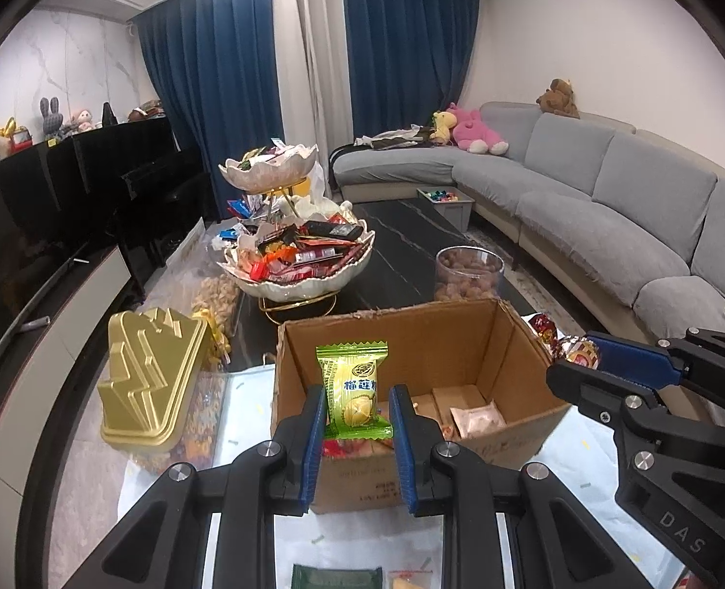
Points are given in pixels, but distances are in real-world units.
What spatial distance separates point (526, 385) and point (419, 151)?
193.6cm

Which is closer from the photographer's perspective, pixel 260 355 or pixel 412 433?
pixel 412 433

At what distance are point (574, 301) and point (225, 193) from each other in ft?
8.533

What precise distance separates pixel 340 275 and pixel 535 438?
0.346 metres

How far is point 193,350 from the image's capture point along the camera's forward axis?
0.332 meters

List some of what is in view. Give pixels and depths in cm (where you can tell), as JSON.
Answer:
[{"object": "green durian snack packet", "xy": [354, 388], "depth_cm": 11.3}, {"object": "clear nut jar", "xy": [468, 274]}, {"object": "open cardboard box", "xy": [517, 337], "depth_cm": 27.1}, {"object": "pale packet", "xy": [476, 417], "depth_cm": 30.0}, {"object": "gold-lidded candy jar", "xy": [152, 371], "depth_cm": 26.3}, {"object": "dark green packet", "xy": [335, 588]}]

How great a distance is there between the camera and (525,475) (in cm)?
6.0

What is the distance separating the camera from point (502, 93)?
2073 millimetres

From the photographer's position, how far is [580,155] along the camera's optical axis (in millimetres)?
1279

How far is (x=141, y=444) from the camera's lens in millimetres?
220

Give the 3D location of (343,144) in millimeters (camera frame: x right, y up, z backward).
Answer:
(-162, 1318, -2383)

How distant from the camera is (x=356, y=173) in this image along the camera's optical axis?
177.0cm

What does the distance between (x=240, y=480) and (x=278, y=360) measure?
189 mm

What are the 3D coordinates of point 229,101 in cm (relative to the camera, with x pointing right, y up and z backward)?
(-105.6, 159.3, -188.7)

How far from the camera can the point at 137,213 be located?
134.4cm

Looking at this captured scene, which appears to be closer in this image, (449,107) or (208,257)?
(208,257)

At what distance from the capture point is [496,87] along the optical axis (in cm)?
211.7

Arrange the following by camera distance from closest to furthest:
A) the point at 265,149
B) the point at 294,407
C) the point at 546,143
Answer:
the point at 294,407 → the point at 265,149 → the point at 546,143
